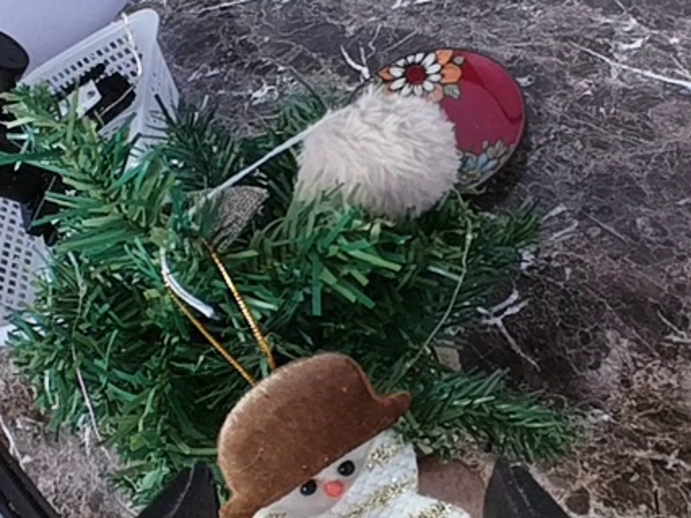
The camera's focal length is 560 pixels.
camera proximity the spot at pixel (639, 211) vs the fluffy white ornament near (379, 153): fluffy white ornament near (379, 153)
the spot at pixel (490, 80) z-depth (m): 0.43
range the spot at pixel (246, 492) to the red plate near (475, 90) (m): 0.39
distance from camera to the spot at pixel (363, 486) (m): 0.15
the red plate near (475, 90) z-depth (m): 0.44
depth to the spot at pixel (246, 492) (m): 0.13
the spot at pixel (283, 36) camera depth (m): 0.58
